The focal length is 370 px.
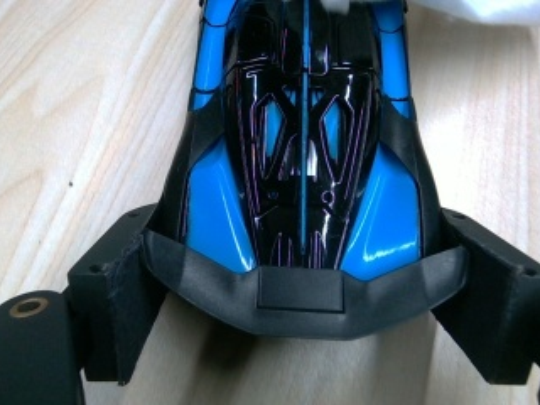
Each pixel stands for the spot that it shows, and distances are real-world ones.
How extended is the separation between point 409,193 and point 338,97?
1.05 inches

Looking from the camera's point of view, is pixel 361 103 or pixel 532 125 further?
pixel 532 125

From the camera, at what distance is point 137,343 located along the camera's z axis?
7.3 cm

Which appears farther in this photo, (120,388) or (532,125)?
(532,125)

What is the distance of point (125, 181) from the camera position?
0.117 m

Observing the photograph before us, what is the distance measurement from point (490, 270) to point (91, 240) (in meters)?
0.103

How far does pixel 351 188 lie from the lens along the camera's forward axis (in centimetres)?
7.8

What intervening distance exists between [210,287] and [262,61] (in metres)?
0.054

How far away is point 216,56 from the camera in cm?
9.3

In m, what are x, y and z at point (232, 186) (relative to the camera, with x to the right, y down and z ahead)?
(-0.008, -0.003, 0.079)

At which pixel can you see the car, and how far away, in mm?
[302, 169], 78 mm

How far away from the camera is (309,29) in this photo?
0.089 m

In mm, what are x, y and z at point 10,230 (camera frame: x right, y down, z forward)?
(-81, 9, 111)

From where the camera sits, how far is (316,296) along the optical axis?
0.215 feet

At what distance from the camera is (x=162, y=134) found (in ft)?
0.408

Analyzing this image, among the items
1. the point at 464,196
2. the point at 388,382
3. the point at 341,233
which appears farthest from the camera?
the point at 464,196

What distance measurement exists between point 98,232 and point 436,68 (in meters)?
0.130

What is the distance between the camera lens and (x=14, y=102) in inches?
5.10
